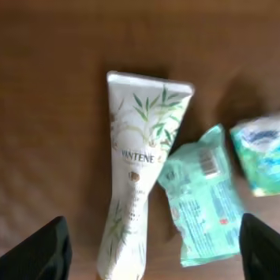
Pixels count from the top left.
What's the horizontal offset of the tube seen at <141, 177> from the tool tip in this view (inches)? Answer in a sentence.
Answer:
Lining my fingers up with the tube seen at <141, 177> takes a sideways move of 0.5 in to the left.
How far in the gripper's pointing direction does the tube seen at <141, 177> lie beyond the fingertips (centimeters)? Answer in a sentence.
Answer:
For the fingertips to be even with the tube seen at <141, 177>, the arm must advance 10.7 cm.
